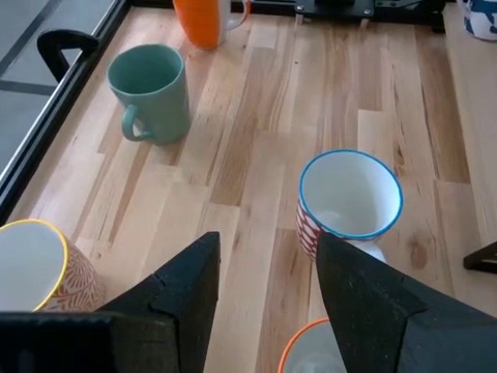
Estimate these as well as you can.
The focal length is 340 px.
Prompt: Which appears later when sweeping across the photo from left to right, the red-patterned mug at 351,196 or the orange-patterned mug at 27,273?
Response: the red-patterned mug

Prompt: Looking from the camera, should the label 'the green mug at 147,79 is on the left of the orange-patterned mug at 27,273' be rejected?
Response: yes

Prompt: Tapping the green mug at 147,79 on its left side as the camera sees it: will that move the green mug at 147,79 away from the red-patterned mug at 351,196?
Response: no

